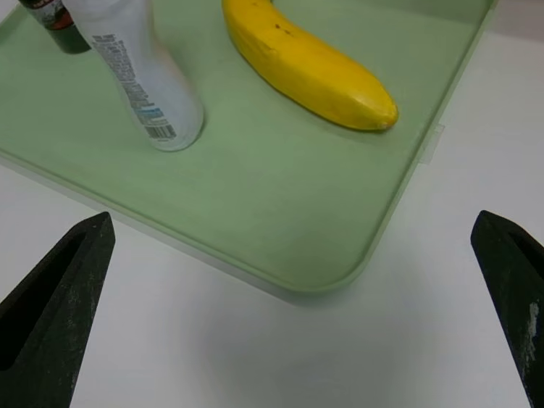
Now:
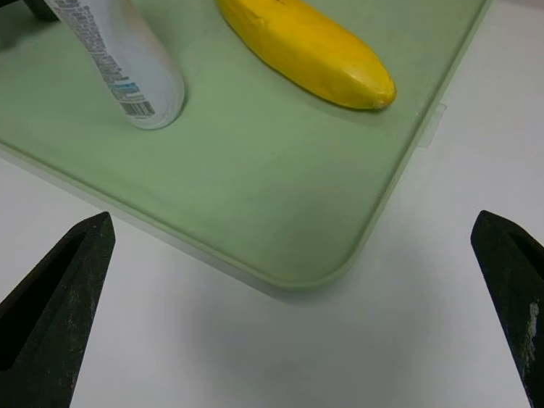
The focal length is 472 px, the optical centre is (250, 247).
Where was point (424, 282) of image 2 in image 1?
[428, 287]
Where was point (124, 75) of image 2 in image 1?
[150, 101]
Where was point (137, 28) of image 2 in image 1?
[162, 58]
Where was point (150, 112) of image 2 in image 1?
[172, 135]
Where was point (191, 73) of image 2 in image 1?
[208, 99]
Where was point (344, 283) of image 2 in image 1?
[353, 289]
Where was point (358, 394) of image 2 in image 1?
[369, 391]
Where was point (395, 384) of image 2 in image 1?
[403, 381]
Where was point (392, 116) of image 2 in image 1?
[395, 136]
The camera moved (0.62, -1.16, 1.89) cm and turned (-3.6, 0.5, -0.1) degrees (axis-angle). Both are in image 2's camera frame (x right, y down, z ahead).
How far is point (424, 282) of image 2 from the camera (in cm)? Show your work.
In image 1: (428, 287)
Lens distortion: small
Without the rotation = (428, 287) rotated by (3.6, -0.5, 0.1) degrees = (423, 257)
Parallax in y = 257 - 282 = -25 px
Pixels from centre = 257 - 247 = 10 px
Depth = (focal length * move down - pixels from centre * move ahead) / parallax = (472 * (-1.16) - 10 * 1.89) / (-25) = (-547.52 - 18.9) / (-25) = -566.42 / (-25) = 22.7 cm
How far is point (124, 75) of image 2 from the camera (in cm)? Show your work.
In image 1: (150, 101)
Lens distortion: small
Without the rotation = (150, 101) rotated by (3.6, -0.5, 0.1) degrees = (144, 67)
Parallax in x = 144 - 124 = 20 px
Pixels from centre = 144 - 250 = -106 px
Depth = (focal length * move right - pixels from centre * move ahead) / parallax = (472 * 0.62 - (-106) * 1.89) / 20 = (292.64 - (-200.34)) / 20 = 492.98 / 20 = 24.6 cm
